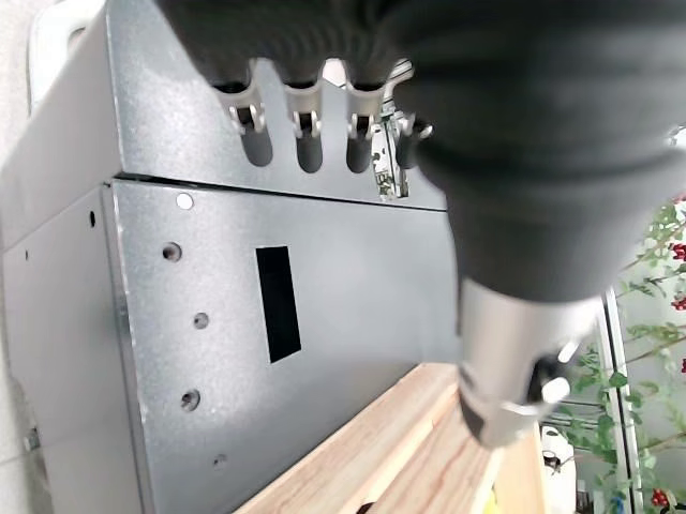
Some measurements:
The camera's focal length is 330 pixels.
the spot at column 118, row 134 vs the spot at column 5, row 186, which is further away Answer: The spot at column 5, row 186.
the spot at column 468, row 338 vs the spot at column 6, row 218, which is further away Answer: The spot at column 6, row 218.
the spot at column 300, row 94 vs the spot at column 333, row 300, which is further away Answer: The spot at column 333, row 300.
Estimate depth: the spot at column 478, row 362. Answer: 8.0 cm.
